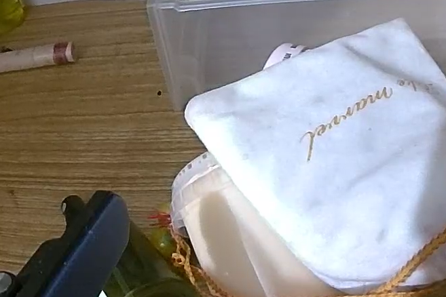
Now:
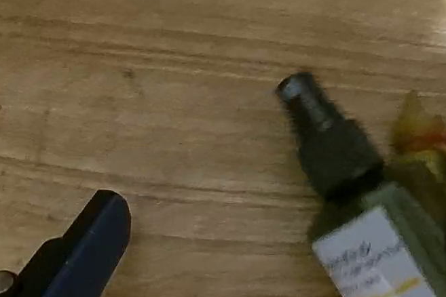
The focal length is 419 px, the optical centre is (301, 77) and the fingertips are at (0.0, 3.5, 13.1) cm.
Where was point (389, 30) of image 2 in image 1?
[182, 141]
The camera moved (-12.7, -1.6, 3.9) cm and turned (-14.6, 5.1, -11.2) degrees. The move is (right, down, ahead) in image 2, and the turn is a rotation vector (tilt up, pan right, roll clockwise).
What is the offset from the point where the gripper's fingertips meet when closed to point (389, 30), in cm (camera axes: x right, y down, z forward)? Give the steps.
Match in image 1: (182, 141)
Lens distortion: small
Without the rotation = (182, 141) rotated by (14.6, -5.1, 11.2) degrees = (140, 6)
Parallax in x = 140 - 389 = -249 px
Pixels from centre = 140 - 301 = -161 px
Depth = (focal length · move right - pixels from centre · move ahead) / parallax = (419 · (-12.7) - (-161) · 3.9) / (-249) = (-5321.3 - (-627.9)) / (-249) = -4693.4 / (-249) = 18.8 cm
Right of the camera = (x - centre x) · depth / focal length = (389 - 301) · 18.8 / 419 = 3.9 cm
Down from the camera = (y - centre y) · depth / focal length = (30 - 77) · 18.8 / 419 = -2.1 cm
Offset = (right, down, depth) - fingertips = (3.9, -2.1, 18.8) - (0.0, 3.5, 13.1) = (3.9, -5.6, 5.7) cm
Between the fingers? no
